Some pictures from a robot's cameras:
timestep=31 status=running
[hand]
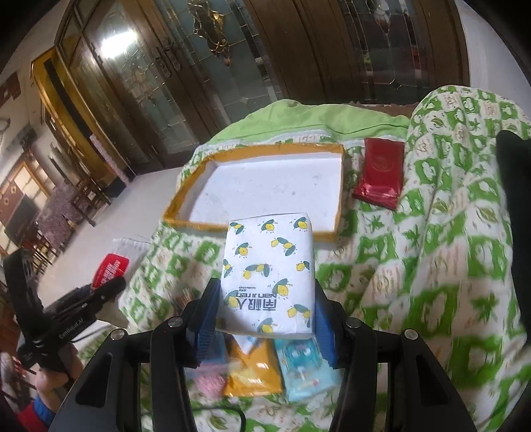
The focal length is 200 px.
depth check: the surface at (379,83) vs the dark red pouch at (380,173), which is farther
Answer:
the surface at (379,83)
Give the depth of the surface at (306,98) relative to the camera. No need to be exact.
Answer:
89 cm
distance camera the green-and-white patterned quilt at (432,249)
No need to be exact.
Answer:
14 cm
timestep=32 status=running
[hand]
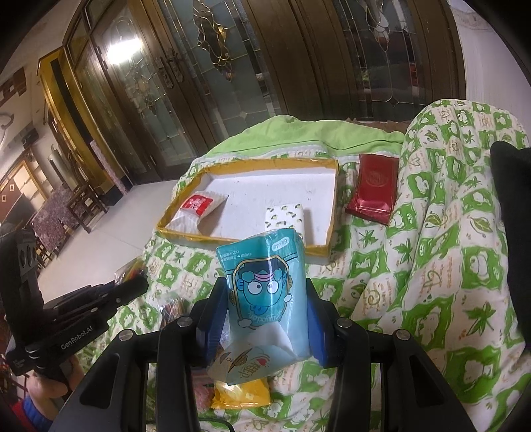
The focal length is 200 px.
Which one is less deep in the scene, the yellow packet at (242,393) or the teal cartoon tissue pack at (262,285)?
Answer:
the teal cartoon tissue pack
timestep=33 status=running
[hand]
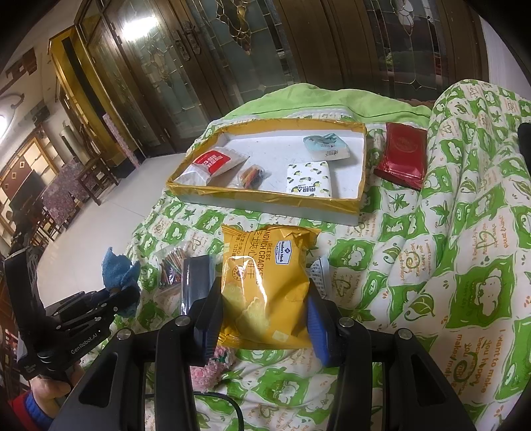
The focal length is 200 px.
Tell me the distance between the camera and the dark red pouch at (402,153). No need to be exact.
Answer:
22 cm
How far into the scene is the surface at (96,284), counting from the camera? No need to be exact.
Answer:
110 cm
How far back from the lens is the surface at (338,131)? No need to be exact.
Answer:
30 cm
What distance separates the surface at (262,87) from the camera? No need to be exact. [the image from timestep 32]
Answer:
91 cm
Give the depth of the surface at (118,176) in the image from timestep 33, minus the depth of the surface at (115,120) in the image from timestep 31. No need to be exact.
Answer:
61 cm
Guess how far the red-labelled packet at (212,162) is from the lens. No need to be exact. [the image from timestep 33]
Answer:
31 cm
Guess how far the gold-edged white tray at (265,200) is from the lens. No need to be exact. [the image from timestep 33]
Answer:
23 cm
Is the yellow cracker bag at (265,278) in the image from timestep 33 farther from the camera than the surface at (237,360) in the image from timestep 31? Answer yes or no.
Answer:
no
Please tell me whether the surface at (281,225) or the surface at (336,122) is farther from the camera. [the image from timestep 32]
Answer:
the surface at (336,122)
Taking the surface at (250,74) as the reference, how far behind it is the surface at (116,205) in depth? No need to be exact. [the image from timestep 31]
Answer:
113 cm
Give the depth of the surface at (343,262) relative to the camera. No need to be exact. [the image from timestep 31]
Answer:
23 cm
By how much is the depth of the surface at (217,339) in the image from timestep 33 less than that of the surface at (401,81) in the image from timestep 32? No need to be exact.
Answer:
49 cm
